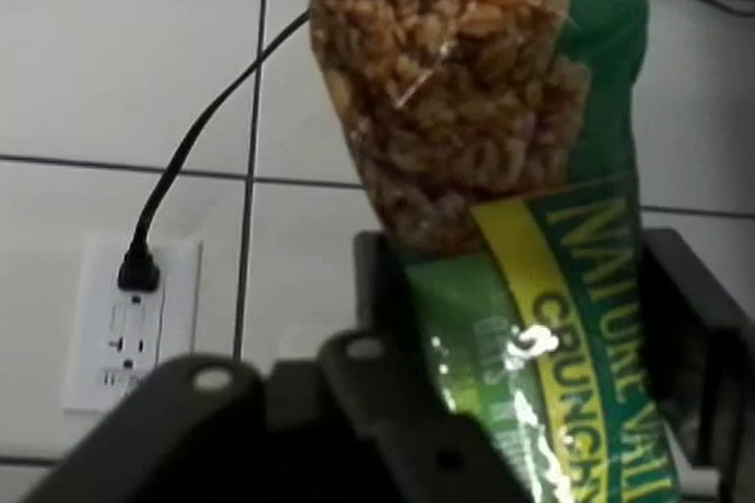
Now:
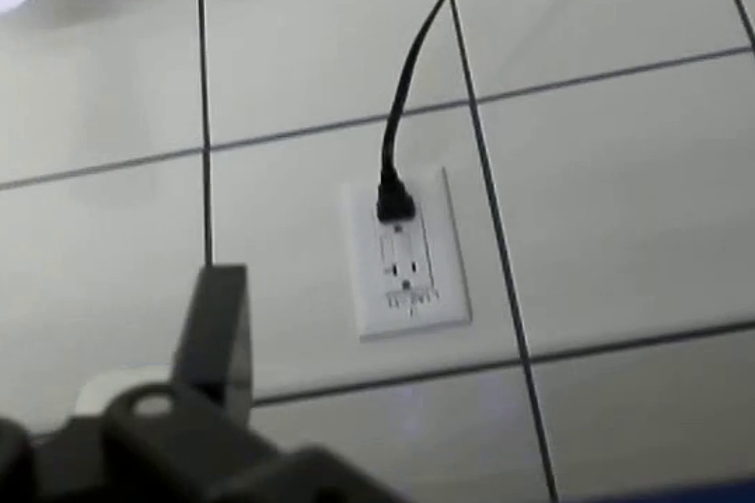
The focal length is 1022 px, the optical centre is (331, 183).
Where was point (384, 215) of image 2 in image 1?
[125, 282]
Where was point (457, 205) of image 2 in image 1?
[203, 289]
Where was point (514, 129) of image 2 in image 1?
[280, 220]
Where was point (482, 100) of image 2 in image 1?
[260, 180]
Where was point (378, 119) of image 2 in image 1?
[146, 172]
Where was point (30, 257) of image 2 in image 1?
out of view
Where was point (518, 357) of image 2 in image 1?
hidden
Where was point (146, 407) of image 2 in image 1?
on the gripper
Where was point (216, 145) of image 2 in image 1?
out of view
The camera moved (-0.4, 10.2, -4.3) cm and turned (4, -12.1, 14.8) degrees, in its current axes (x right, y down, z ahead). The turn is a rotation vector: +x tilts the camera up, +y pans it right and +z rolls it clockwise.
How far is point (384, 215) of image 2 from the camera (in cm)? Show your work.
Same point in image 1: (125, 282)
Lens distortion: small
With the camera's turn undone = (125, 282) rotated by (-4, 12.1, -14.8) degrees = (381, 373)
Parallax in y = 373 − 215 = 158 px
Pixels from centre = 373 − 183 = 190 px
Depth = (focal length × move down − pixels from centre × move ahead) / parallax = (1022 × 10.2 − 190 × (-4.3)) / 158 = (10424.4 − (-817)) / 158 = 11241.4 / 158 = 71.1 cm
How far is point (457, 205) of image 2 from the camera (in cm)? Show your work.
Same point in image 1: (203, 289)
Lens distortion: small
With the camera's turn undone = (203, 289) rotated by (-4, 12.1, -14.8) degrees = (458, 363)
Parallax in y = 363 − 205 = 158 px
Pixels from centre = 363 − 183 = 180 px
Depth = (focal length × move down − pixels from centre × move ahead) / parallax = (1022 × 10.2 − 180 × (-4.3)) / 158 = (10424.4 − (-774)) / 158 = 11198.4 / 158 = 70.9 cm
